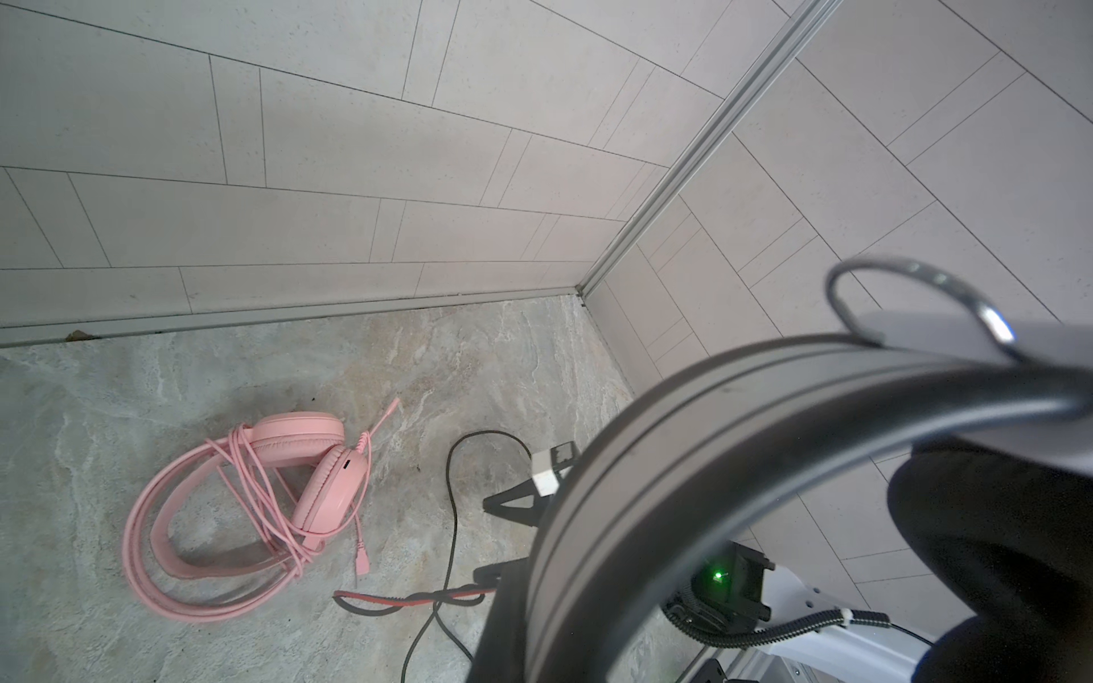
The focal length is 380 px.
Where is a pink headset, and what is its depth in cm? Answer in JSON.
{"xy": [290, 439], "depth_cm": 42.8}
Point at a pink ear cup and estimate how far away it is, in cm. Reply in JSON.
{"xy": [332, 489], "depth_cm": 42.3}
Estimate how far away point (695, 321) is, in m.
0.811
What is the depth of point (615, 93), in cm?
56.2
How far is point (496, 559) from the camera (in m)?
0.564
